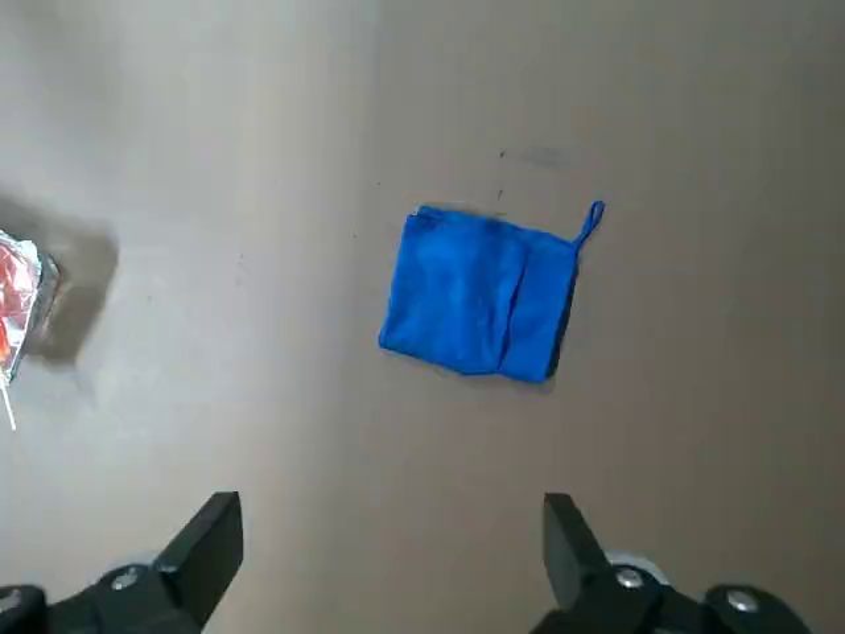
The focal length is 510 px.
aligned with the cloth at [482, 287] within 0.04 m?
nope
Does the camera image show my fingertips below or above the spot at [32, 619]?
In the camera image, the fingertips are above the spot at [32, 619].
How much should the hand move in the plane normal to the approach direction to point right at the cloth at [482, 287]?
You'd move 6.3 cm to the right and 4.6 cm up.
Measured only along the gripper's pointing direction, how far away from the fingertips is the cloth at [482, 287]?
That'd be 34.3 cm.
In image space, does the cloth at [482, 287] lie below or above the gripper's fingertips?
The cloth at [482, 287] appears above the gripper's fingertips in the picture.
